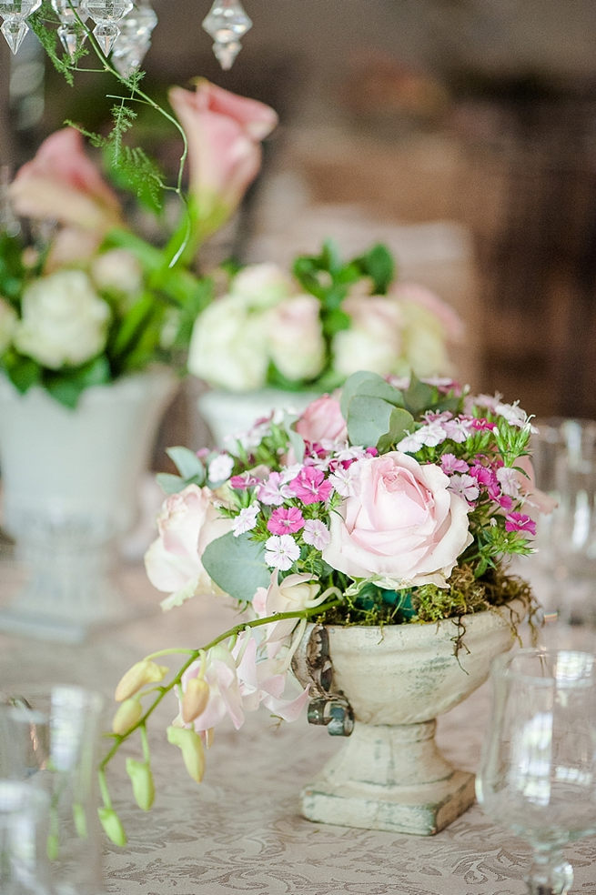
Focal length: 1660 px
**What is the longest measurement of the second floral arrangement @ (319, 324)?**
About 7.8 in

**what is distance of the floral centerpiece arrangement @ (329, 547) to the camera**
About 33.0 in

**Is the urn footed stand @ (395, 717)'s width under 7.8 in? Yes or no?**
Yes

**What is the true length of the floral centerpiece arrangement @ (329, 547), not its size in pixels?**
About 11.2 in

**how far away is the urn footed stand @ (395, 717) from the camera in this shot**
About 35.3 in

